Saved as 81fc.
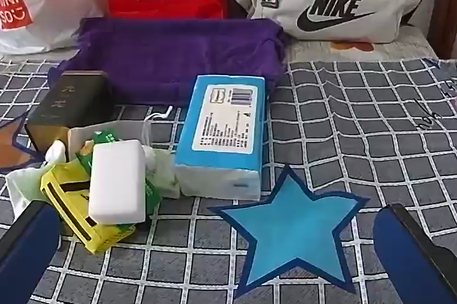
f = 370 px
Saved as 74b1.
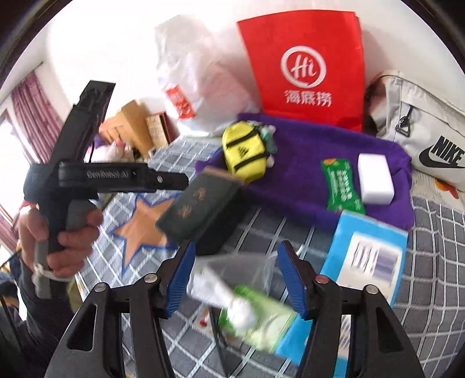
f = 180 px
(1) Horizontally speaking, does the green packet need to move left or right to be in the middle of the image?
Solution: left
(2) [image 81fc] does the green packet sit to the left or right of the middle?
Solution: left
